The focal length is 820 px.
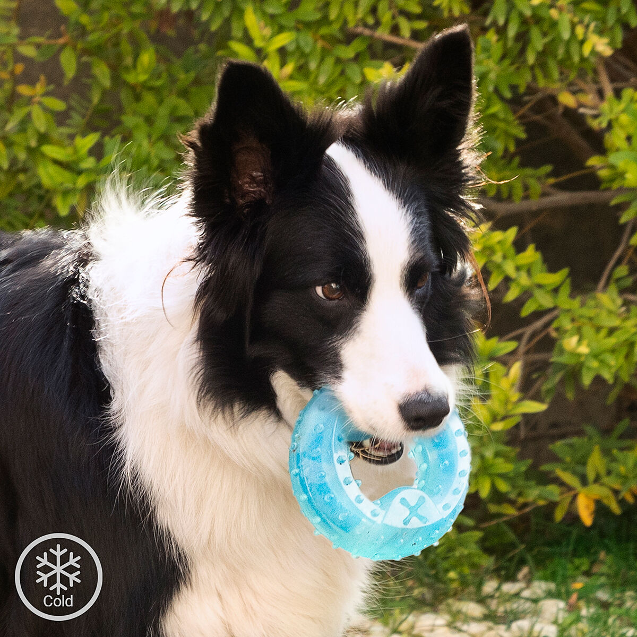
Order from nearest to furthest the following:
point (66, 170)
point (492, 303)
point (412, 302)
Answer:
1. point (412, 302)
2. point (66, 170)
3. point (492, 303)

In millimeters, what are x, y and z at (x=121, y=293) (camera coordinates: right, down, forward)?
(-555, -71, 2320)

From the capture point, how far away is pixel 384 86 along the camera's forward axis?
7.79 feet

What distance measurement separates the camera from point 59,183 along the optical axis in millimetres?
3426

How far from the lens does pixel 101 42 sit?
3744mm

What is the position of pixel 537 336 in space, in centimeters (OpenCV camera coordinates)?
(110, 9, 411)

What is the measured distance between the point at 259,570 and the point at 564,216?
11.2 ft

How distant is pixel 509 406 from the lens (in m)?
3.46

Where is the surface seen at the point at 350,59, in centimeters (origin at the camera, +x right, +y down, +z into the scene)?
(15, -121, 385)

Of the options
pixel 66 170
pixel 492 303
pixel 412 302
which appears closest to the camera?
pixel 412 302

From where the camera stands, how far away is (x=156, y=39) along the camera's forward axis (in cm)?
441

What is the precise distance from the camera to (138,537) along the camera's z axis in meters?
2.24

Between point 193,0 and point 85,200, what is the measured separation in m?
0.99

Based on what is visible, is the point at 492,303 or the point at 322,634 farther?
the point at 492,303

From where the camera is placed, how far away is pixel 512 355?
13.6 feet

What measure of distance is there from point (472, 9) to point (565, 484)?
2.63 metres

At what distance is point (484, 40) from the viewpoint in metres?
3.48

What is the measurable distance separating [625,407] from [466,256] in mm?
2867

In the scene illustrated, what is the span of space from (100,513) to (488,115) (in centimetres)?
248

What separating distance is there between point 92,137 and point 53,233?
33.0 inches

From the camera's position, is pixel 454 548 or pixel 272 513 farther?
pixel 454 548

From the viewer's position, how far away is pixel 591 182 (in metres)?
4.96

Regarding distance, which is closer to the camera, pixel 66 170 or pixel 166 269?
pixel 166 269
